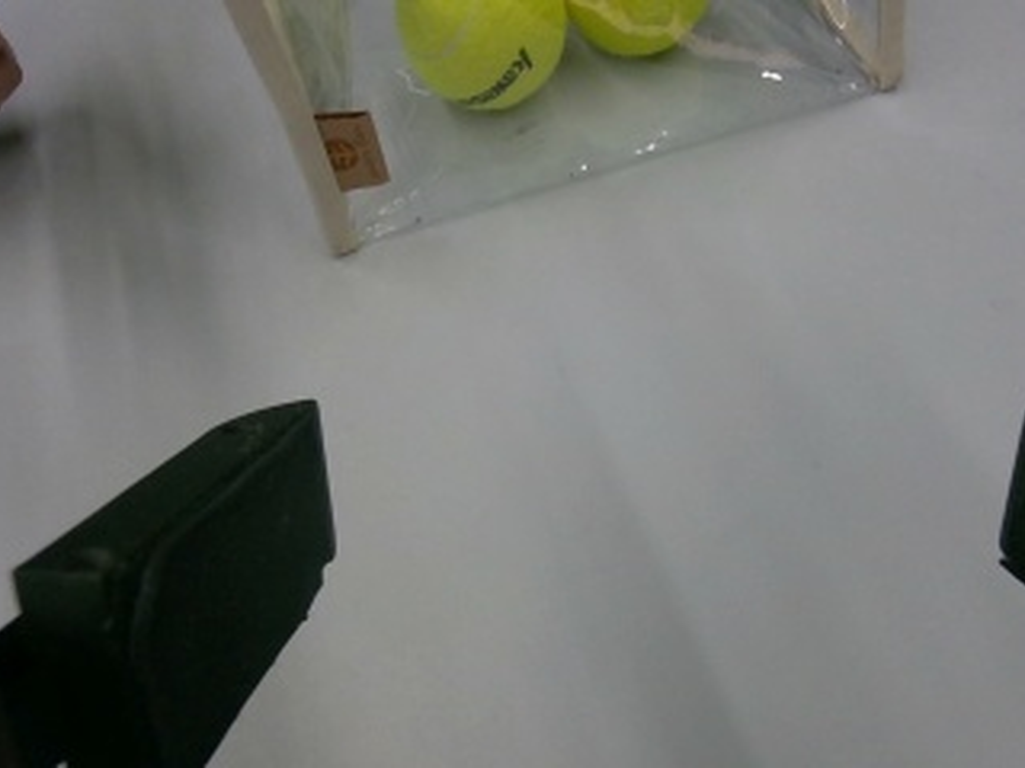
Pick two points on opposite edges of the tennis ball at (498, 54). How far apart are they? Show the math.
Real size ≈ 5.9 cm
Opposite edges: (408, 54), (558, 54)
Size in pixels = 558 - 408 = 150 px
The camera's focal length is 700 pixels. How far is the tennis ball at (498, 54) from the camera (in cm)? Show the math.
Depth = focal length × real size / size in pixels = 700 × 5.9 / 150 = 27.5 cm
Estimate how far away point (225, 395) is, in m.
0.242
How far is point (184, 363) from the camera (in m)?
0.248
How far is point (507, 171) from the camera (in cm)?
28.5
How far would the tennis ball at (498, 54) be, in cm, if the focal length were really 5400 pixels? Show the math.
Depth = focal length × real size / size in pixels = 5400 × 5.9 / 150 = 212.4 cm
